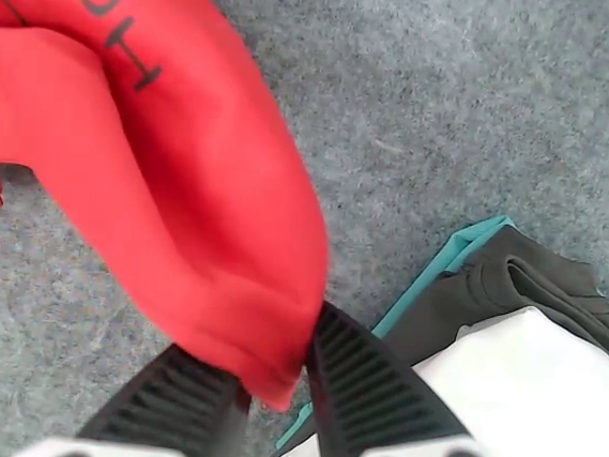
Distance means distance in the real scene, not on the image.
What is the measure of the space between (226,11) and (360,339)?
153 mm

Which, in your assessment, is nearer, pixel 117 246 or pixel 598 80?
pixel 117 246

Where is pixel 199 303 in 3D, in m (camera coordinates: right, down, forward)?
(-0.022, 0.016, 0.104)

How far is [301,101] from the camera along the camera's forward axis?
0.703 feet

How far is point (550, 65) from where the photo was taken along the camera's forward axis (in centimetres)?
21.9

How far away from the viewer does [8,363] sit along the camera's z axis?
23.6cm

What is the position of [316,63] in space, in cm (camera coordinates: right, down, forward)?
(0.5, -7.2, 21.0)

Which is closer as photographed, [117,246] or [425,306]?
[117,246]

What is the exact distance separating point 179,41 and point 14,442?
237mm

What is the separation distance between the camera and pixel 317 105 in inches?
8.47

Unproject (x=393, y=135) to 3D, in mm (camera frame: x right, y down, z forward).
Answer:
(41, -43, 221)

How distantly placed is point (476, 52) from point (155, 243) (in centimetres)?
17.6

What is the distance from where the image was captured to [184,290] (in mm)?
103

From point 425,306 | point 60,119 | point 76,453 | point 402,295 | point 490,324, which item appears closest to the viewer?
point 76,453

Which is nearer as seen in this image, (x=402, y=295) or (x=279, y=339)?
(x=279, y=339)

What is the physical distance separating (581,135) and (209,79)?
0.199 meters

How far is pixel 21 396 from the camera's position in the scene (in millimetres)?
241

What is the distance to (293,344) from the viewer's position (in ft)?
0.394

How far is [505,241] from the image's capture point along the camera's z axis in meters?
0.211

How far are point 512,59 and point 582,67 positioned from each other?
36mm

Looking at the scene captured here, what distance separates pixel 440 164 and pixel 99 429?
0.186 meters

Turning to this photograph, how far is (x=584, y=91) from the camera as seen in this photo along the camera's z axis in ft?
0.735

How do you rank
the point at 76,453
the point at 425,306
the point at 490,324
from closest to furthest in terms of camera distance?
the point at 76,453, the point at 490,324, the point at 425,306
